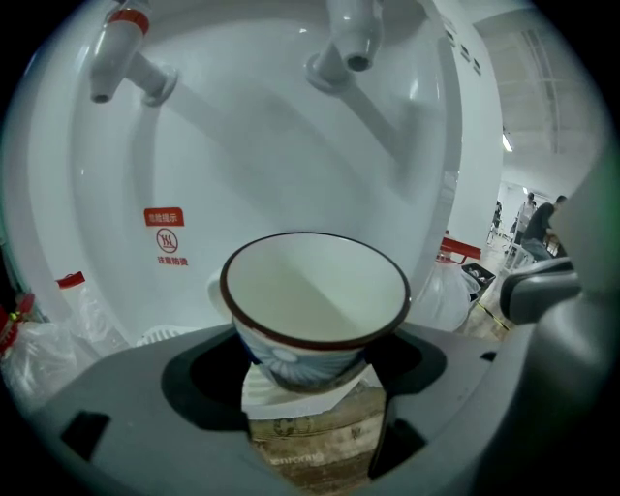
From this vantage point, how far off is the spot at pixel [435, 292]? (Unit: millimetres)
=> Roughly 267 millimetres.
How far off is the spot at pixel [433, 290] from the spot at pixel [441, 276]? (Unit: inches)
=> That's roughly 1.4 inches.
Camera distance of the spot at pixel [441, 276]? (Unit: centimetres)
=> Roughly 26.0 centimetres from the viewpoint.
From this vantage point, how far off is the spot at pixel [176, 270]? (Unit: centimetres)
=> 9.0 centimetres from the camera.
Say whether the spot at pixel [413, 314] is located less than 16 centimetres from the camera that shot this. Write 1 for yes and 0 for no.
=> 0
